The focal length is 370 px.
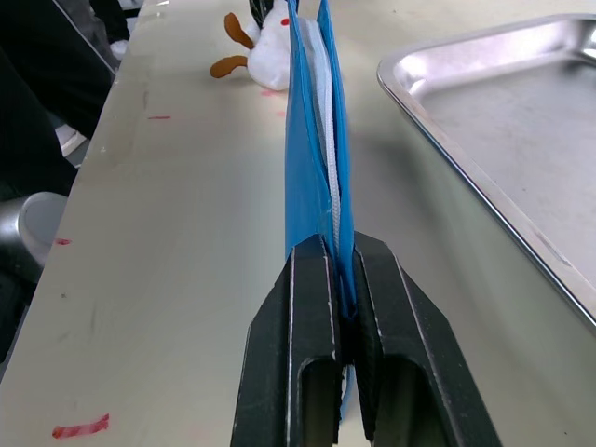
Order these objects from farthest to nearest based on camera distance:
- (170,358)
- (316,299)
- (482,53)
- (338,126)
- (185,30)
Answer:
(185,30) > (482,53) > (170,358) > (338,126) > (316,299)

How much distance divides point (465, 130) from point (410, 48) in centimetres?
7.2

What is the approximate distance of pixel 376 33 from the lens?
0.322 m

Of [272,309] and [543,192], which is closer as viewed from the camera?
[272,309]

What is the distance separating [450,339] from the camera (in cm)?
6.3

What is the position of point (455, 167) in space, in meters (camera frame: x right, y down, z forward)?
(0.080, -0.026, 0.187)

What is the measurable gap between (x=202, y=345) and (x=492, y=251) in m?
0.133

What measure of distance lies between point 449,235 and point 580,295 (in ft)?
0.189

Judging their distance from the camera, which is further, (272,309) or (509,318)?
(509,318)

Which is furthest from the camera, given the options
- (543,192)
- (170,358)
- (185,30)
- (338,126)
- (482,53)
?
(185,30)

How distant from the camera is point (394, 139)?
22.4 cm

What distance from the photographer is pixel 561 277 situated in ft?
0.440

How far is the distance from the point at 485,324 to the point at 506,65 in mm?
212

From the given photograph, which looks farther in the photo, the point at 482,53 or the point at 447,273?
the point at 482,53

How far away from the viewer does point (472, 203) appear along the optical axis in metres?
0.187

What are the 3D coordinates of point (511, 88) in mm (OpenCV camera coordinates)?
(150, -92, 256)

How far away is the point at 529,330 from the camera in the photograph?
0.142m

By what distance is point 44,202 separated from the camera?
14.30 inches

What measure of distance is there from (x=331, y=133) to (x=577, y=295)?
0.106 meters

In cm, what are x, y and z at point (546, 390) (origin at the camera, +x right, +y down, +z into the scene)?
(8.7, 6.0, 12.8)

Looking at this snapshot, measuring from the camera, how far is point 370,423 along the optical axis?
0.065 m

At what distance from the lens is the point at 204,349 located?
14.6cm

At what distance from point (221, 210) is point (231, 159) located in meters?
0.042
